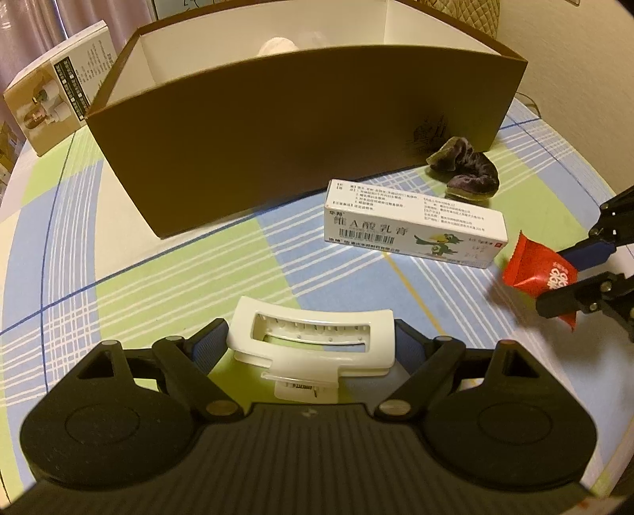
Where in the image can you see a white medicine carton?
[412, 234]

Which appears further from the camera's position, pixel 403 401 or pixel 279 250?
pixel 279 250

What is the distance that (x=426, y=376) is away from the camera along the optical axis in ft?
0.25

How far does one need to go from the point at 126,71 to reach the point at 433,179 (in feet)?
0.97

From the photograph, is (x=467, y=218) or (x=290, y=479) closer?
(x=290, y=479)

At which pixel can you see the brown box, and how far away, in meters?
[277, 151], 0.186 meters

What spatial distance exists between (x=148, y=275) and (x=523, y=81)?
107.9 centimetres

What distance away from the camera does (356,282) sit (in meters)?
0.20

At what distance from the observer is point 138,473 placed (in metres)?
0.04

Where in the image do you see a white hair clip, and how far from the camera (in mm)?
[317,357], 138 mm

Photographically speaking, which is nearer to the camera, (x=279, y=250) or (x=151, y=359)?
(x=151, y=359)

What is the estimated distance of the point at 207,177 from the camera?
0.18 m

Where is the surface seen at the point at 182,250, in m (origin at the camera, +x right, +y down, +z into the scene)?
(-0.097, -0.002, 0.211)

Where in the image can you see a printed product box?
(52,103)

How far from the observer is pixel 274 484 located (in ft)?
0.13

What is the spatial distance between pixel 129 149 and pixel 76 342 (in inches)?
6.02

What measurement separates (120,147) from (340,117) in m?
0.14

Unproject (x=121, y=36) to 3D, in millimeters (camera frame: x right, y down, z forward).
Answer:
(-260, -298, 259)

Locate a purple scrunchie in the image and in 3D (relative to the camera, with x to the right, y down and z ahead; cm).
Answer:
(468,174), at (13.5, -6.7, 22.4)

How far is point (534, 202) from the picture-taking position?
0.23 m

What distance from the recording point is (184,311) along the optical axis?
0.610 ft

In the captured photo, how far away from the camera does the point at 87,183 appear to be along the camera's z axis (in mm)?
254
